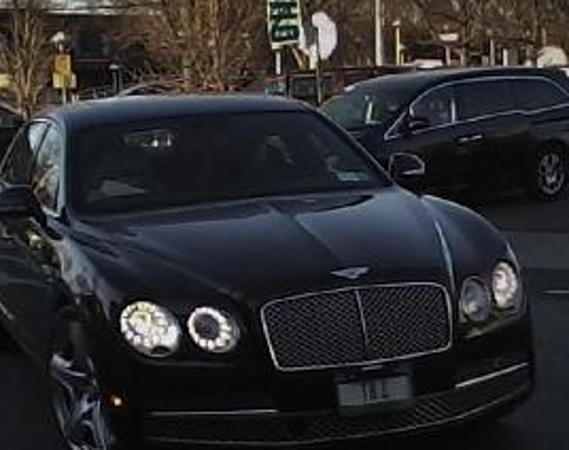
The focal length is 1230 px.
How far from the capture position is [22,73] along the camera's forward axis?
26800 mm

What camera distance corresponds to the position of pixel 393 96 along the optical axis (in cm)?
1539

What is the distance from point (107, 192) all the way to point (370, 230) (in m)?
1.47

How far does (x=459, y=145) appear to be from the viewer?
15.2 metres

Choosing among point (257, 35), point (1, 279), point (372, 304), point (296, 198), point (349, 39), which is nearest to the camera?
point (372, 304)

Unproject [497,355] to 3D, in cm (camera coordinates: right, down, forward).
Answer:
(89, 54, 510)

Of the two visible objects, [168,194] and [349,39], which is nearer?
[168,194]

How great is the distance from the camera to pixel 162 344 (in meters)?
4.76

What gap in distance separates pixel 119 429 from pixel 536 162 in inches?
458

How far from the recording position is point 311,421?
467 centimetres

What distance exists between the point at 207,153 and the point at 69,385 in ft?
4.76

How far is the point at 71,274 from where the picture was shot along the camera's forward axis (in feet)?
17.6

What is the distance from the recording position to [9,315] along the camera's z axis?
695cm

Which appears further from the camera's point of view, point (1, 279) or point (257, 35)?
point (257, 35)

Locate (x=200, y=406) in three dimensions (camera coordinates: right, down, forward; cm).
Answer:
(-32, 70, 471)

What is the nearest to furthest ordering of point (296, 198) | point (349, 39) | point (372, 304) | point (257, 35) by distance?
point (372, 304) → point (296, 198) → point (257, 35) → point (349, 39)

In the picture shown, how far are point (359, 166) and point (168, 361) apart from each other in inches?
79.8

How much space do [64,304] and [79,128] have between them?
1.34 metres

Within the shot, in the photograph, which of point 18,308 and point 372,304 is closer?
point 372,304

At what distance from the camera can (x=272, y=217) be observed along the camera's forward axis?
17.7 ft

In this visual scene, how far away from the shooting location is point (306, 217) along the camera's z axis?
540 centimetres

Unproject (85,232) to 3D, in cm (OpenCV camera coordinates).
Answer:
(-90, 3, 555)

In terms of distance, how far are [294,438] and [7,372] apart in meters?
3.24
